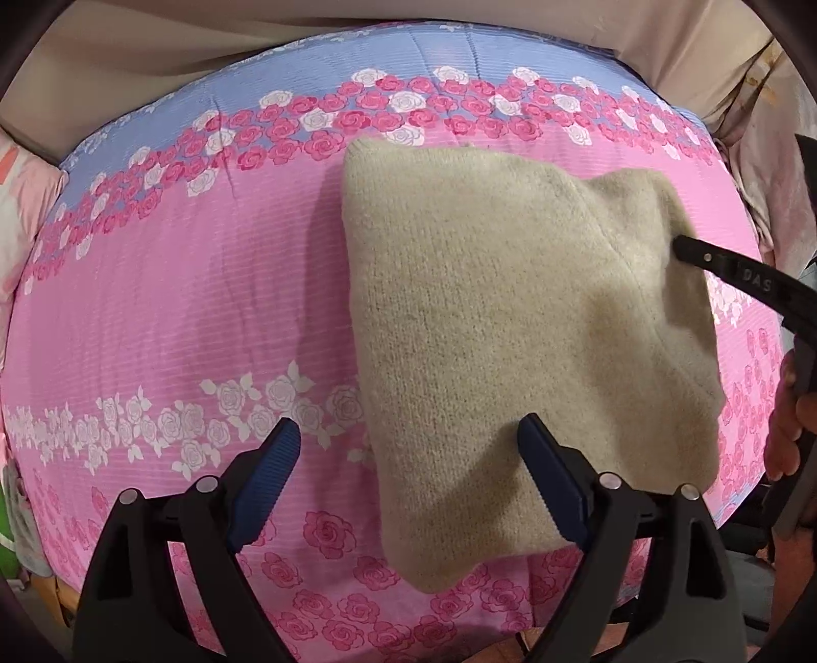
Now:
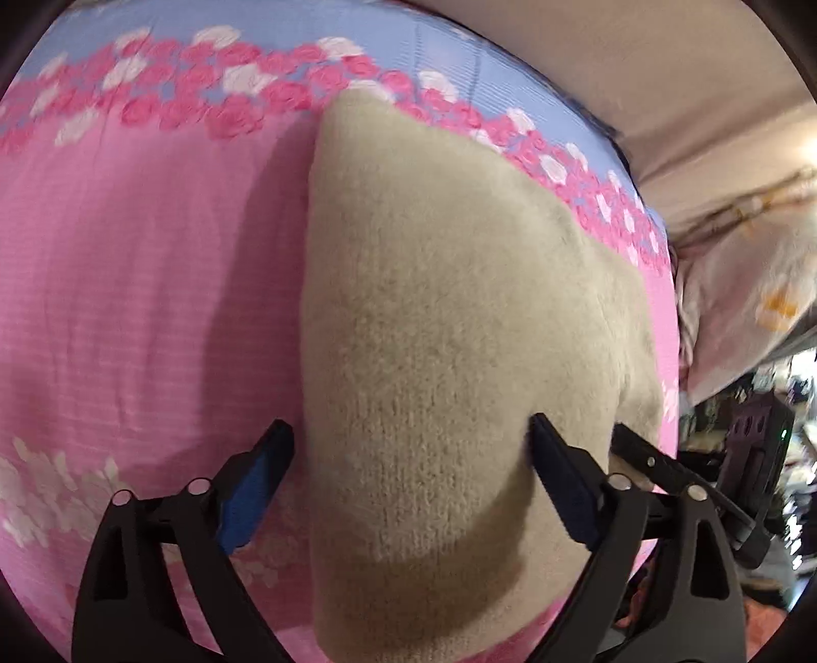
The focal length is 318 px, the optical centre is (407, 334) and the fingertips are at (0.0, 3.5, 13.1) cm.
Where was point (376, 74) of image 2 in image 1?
[404, 85]
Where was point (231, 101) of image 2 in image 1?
[316, 136]
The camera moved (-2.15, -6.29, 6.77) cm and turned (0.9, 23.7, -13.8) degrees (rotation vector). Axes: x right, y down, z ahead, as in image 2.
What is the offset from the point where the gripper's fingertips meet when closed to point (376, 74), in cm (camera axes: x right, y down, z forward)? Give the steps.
In image 1: (404, 85)
Lens distortion: too large to triangulate
Depth ≈ 18.0 cm
Right of the camera ≈ -2.4 cm
Down from the camera ≈ -19.8 cm
Offset = (right, down, depth) - fingertips = (-2.4, -19.8, 18.0) - (0.0, 3.5, 13.1) = (-2.4, -23.3, 4.9) cm
Is that point where the fingertips would close? no
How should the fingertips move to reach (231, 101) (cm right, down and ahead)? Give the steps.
In image 1: (316, 136)
Lens distortion: too large to triangulate
Depth ≈ 13.3 cm
Right of the camera ≈ -10.9 cm
Down from the camera ≈ -14.5 cm
Offset = (right, down, depth) - fingertips = (-10.9, -14.5, 13.3) - (0.0, 3.5, 13.1) = (-10.9, -18.0, 0.2) cm
Is that point where the fingertips would close? no
